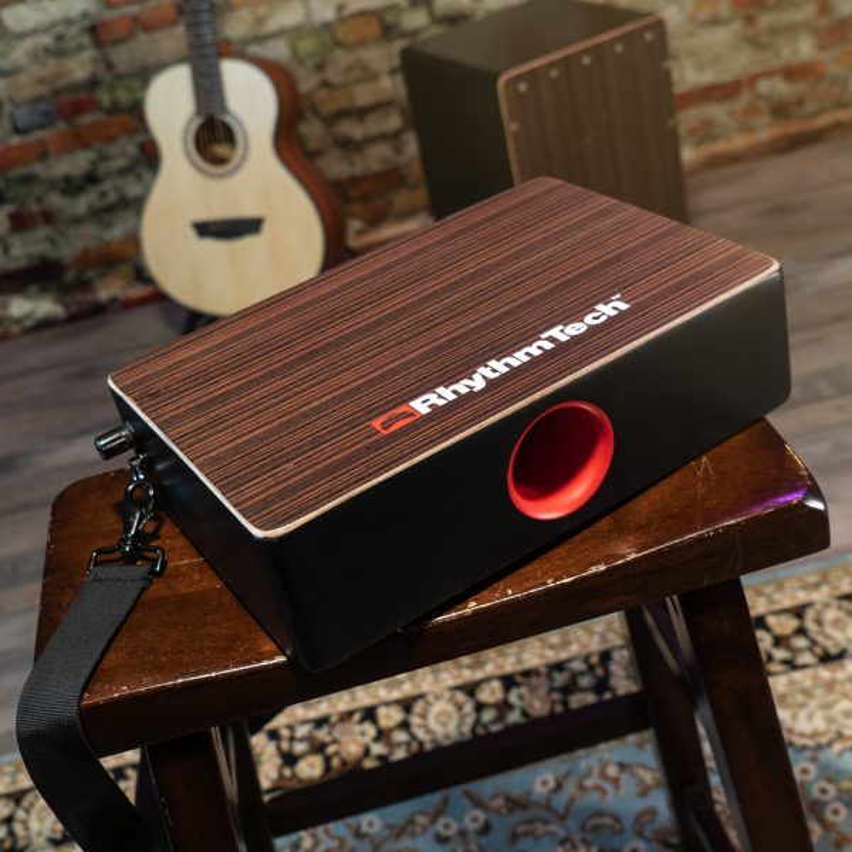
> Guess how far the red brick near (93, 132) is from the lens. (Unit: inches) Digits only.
157.1
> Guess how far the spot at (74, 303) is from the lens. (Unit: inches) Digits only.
163.5
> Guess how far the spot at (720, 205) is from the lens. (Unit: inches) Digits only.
158.3
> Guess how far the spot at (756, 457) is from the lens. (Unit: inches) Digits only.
64.9
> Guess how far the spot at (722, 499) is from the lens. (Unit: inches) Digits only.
63.5
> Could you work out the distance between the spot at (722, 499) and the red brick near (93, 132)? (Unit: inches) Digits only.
102.4
